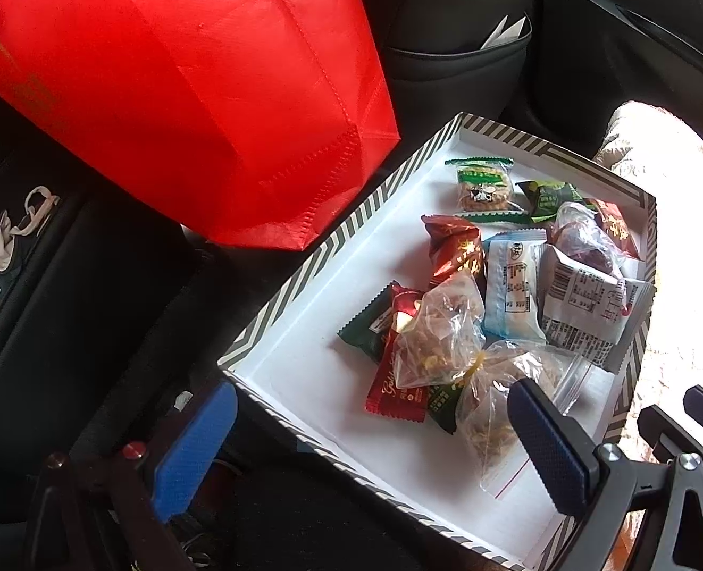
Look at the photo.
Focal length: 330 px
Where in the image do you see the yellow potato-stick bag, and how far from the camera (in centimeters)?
This photo doesn't show any yellow potato-stick bag.
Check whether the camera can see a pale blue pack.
yes
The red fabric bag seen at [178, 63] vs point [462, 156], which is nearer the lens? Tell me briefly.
The red fabric bag seen at [178, 63] is nearer the lens.
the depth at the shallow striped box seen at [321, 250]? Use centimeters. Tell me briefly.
Roughly 22.1 cm from the viewpoint.
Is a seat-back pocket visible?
yes
